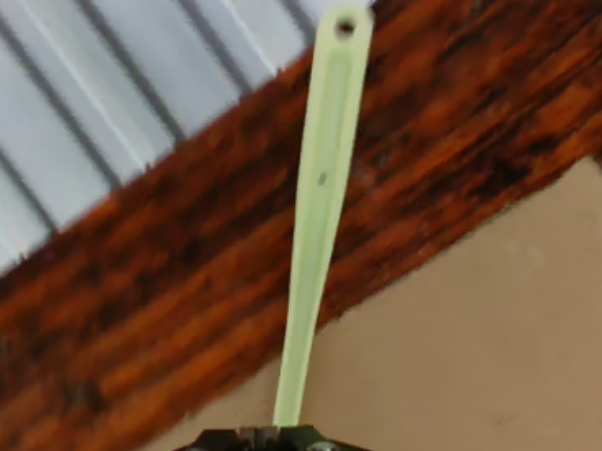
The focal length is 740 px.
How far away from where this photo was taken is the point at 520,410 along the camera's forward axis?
36.4 cm

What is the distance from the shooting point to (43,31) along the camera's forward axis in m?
0.356

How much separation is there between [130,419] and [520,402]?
19.5cm

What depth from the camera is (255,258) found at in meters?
0.363

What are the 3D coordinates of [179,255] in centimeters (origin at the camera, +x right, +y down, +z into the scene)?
(-6.0, 1.5, 36.4)

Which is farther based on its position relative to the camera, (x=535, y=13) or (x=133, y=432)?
(x=133, y=432)

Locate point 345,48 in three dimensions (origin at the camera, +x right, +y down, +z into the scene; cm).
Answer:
(2.0, -8.1, 34.4)

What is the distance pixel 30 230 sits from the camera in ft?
1.199

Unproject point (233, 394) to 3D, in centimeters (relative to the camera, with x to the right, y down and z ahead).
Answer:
(-3.4, 8.5, 37.0)

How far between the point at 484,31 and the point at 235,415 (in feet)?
0.725

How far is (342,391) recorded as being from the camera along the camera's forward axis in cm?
36.8

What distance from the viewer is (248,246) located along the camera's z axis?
1.190 ft

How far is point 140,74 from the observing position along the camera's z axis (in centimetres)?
35.6

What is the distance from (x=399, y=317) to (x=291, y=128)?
10.6 cm

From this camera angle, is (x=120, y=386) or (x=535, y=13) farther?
(x=120, y=386)

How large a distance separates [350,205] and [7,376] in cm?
19.5

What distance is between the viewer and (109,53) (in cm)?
35.6

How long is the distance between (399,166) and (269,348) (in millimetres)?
110

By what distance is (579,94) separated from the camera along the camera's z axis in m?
0.352

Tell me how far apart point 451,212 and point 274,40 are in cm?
11.7
